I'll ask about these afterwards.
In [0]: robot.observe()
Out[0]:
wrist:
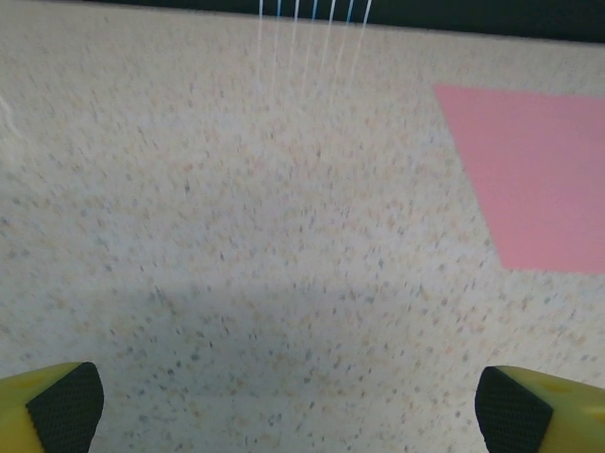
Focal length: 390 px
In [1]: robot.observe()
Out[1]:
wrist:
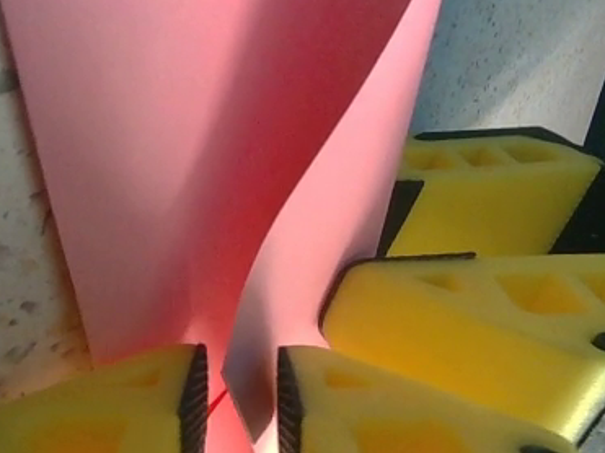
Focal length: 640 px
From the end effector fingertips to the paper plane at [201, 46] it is 48 millimeters.
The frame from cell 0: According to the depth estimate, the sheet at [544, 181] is 281 millimeters from the camera.
